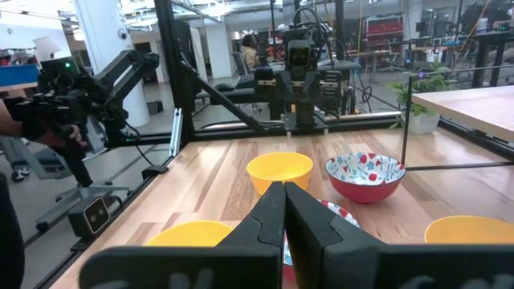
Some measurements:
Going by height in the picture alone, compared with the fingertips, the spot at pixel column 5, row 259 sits lower.
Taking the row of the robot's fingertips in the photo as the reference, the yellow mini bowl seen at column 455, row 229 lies below it.
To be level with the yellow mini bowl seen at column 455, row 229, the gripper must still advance 0.144m.
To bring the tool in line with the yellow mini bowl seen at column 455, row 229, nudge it right.
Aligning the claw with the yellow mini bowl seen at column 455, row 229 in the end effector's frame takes 0.212m to the right and 0.134m down.
